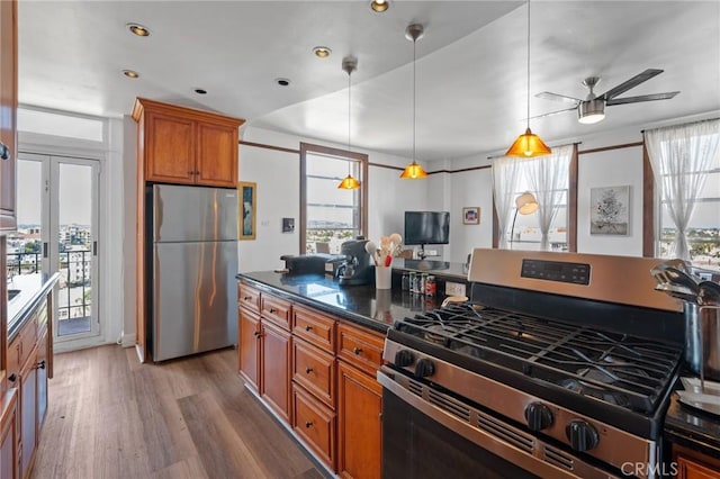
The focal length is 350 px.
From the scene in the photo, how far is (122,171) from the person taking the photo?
3918 millimetres

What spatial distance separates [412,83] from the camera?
11.1ft

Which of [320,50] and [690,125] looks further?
[690,125]

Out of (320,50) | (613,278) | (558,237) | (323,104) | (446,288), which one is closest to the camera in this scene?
(613,278)

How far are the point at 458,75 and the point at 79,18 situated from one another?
9.19ft

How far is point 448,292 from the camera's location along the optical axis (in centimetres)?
200

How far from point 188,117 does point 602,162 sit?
5582 millimetres

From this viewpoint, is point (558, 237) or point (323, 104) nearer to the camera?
point (323, 104)

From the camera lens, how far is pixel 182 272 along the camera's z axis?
3486 millimetres

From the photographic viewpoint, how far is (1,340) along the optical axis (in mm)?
1117

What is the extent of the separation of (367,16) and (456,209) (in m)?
5.45

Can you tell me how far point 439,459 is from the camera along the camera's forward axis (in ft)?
3.62

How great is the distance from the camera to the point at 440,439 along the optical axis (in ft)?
3.60

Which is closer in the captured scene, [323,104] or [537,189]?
[323,104]

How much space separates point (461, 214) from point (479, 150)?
1303mm

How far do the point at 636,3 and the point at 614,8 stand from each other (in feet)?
0.36

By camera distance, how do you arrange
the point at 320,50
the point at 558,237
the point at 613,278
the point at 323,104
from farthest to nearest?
the point at 558,237 → the point at 323,104 → the point at 320,50 → the point at 613,278

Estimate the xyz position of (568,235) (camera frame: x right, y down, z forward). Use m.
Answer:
(3.31, -0.06, 5.53)

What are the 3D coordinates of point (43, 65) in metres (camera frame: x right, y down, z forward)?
(-2.41, -1.33, 2.66)

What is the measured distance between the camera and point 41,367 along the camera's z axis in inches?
81.5

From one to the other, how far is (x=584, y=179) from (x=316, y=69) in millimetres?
4664

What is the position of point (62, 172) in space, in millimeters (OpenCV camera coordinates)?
(-3177, -715, 3725)

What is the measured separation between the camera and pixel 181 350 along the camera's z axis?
3.49 m
